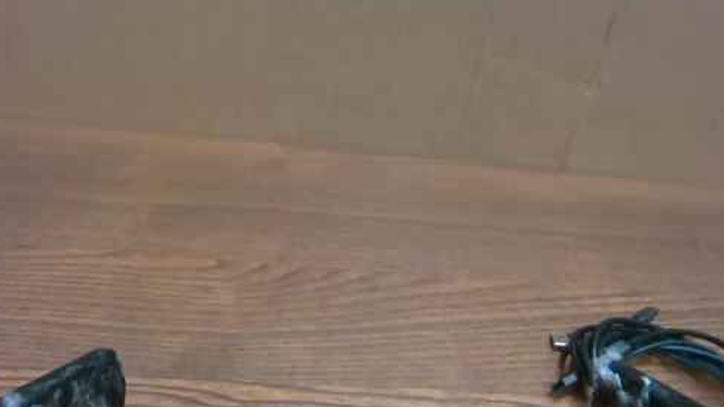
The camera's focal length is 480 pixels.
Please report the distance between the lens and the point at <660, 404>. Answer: roughly 2.9 inches
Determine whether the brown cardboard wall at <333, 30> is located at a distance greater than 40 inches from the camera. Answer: no
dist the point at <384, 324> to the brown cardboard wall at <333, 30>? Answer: roughly 13.9 inches
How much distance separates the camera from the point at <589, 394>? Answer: roughly 12.2 inches
